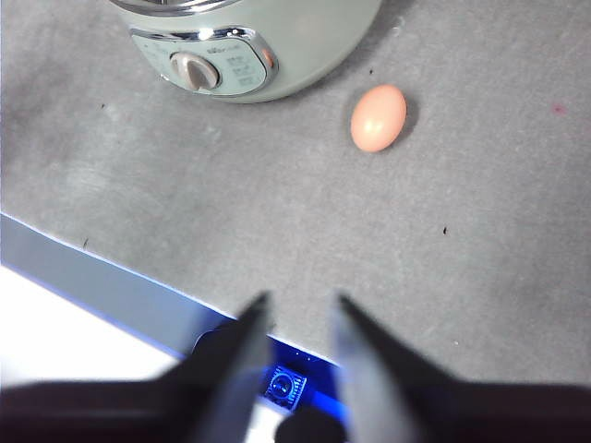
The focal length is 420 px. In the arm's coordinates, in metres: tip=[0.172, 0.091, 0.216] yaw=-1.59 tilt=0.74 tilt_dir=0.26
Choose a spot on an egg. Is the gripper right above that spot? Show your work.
Egg: at (379, 117)
Going straight down, the gripper lands at: (366, 340)
Error right in the picture ≈ 0.022 m
Error up in the picture ≈ 0.172 m
Picture right, in the arm's axes = (cos(yaw), sin(yaw)) = (cos(-1.59), sin(-1.59)) = (-0.019, -1.000)
Picture up, in the arm's axes = (-sin(yaw), cos(yaw)) = (1.000, -0.019)
Move = error right · picture right + error up · picture up = 0.022 · (-0.019, -1.000) + 0.172 · (1.000, -0.019) = (0.172, -0.025) m
Target = tip + move = (0.172, 0.091) + (0.172, -0.025) = (0.344, 0.066) m
Length of the move = √(0.172² + (-0.025)²) = 0.174 m
Lined up (within 0.02 m)? 0.174 ≥ 0.02, so no
